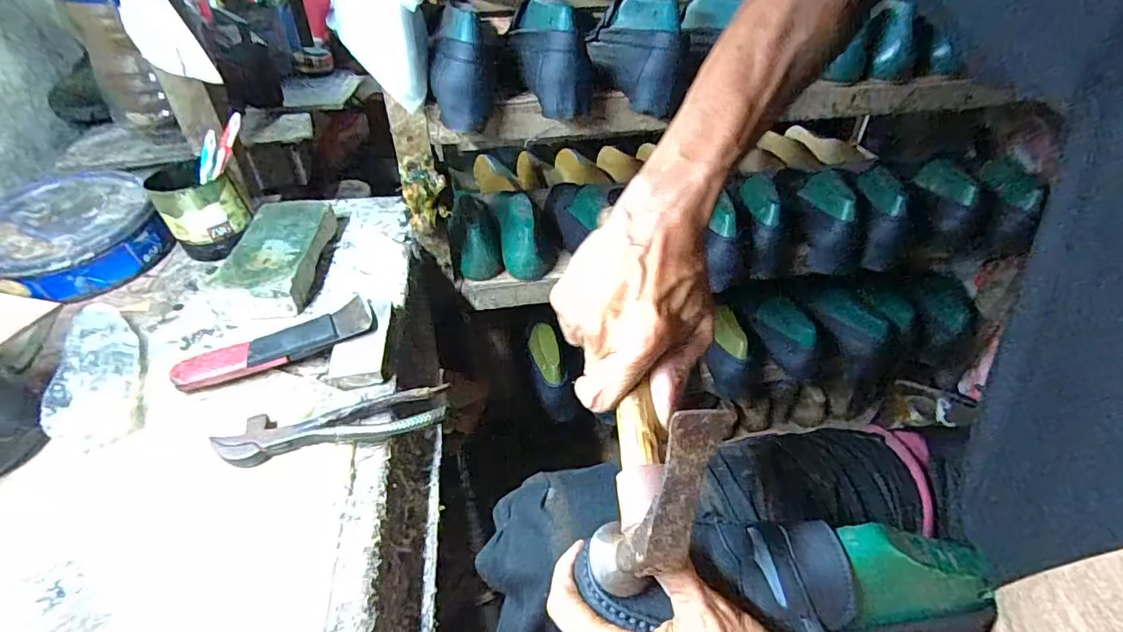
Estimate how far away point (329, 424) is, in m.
0.423
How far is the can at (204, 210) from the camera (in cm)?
62.6
